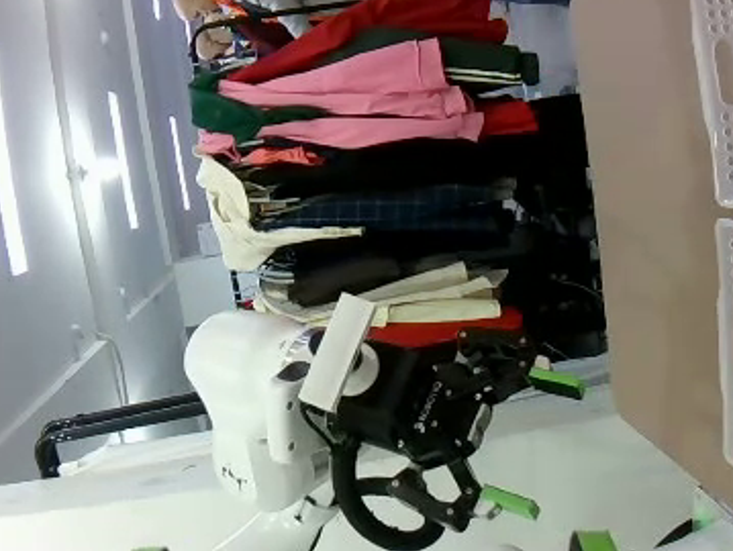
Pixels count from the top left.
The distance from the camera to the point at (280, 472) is 0.585 metres.
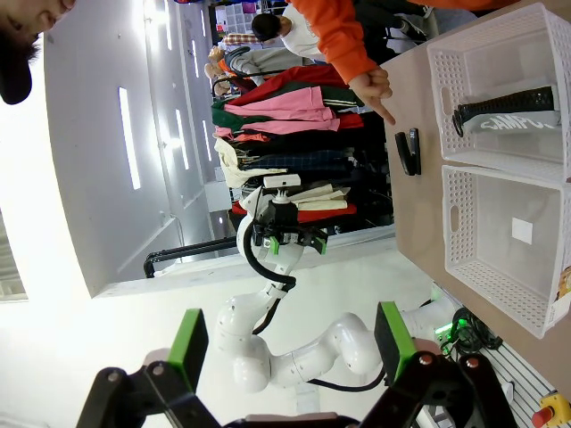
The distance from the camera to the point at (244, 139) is 1.891 metres.
